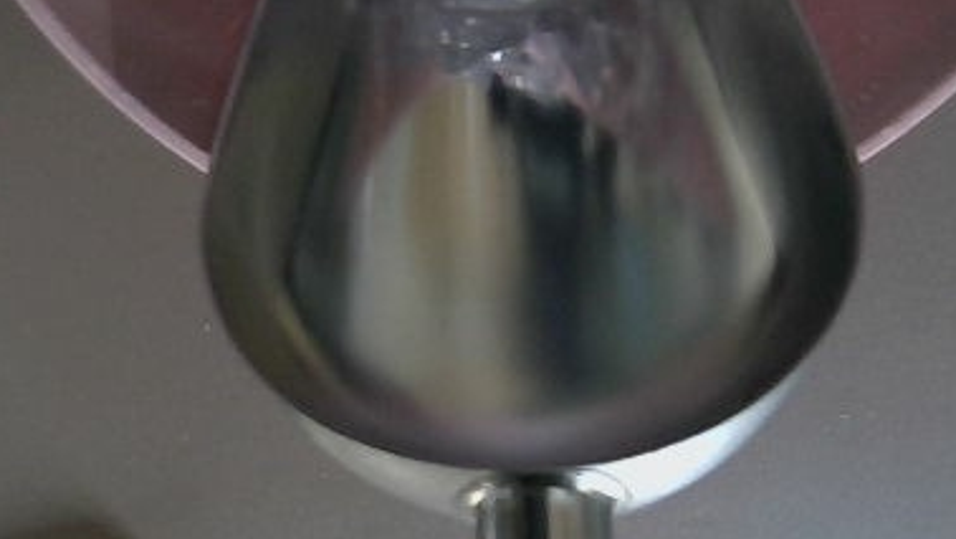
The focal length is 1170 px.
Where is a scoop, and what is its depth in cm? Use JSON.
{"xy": [532, 231], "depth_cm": 13.8}
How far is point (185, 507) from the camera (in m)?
0.37
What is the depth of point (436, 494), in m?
0.14
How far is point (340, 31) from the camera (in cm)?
15.2
